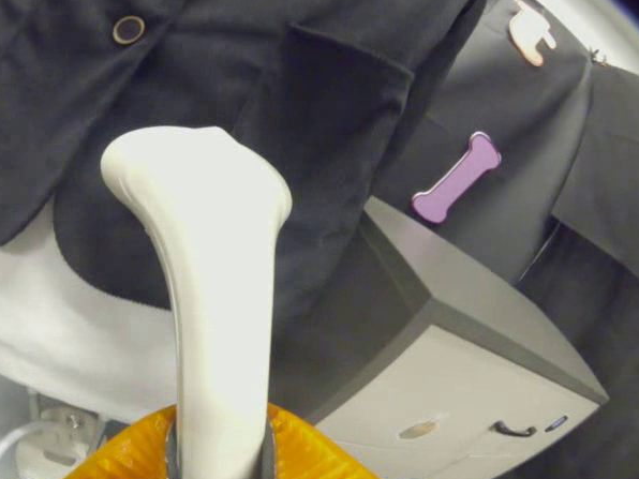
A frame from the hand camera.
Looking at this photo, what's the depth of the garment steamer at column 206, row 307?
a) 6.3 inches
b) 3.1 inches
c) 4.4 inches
c
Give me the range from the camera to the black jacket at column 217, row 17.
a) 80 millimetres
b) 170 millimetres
b
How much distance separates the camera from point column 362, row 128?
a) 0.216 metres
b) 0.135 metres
a
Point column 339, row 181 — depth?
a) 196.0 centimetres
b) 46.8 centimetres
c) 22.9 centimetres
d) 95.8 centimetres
c
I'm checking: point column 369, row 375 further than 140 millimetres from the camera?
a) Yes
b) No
a
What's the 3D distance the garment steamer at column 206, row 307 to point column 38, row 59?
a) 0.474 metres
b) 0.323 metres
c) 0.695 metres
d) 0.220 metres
d
